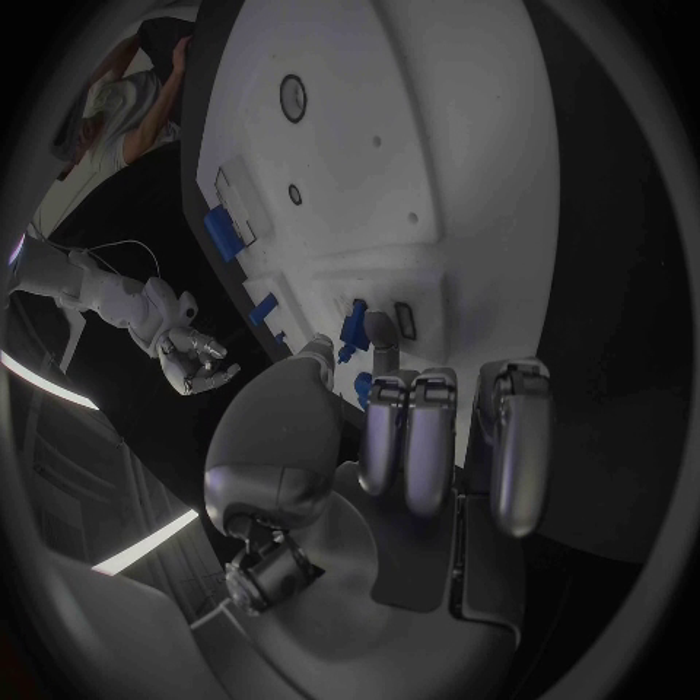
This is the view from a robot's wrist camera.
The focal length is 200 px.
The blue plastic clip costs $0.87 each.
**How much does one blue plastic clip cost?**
$0.87

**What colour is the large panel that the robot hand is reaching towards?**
White or light grey

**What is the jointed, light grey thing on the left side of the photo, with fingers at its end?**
A robot arm with a hand

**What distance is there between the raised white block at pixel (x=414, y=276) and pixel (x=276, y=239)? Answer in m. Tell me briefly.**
Looks like 0.15 metres.

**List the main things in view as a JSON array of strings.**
["robot hand", "second robot arm", "white panel", "blue parts", "person", "strip lights"]

